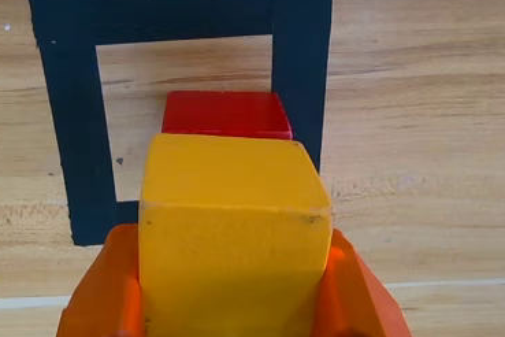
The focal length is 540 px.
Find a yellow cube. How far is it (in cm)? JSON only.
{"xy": [234, 208], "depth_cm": 11.0}
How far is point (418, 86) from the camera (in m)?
0.20
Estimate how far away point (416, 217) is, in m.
0.22
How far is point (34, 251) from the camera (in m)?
0.23
